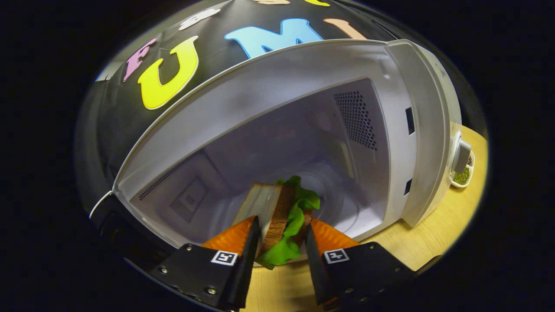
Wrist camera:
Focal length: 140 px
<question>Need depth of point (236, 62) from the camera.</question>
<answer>0.307 metres</answer>
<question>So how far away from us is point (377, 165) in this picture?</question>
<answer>0.100 metres</answer>
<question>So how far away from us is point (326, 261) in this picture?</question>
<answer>0.055 metres</answer>
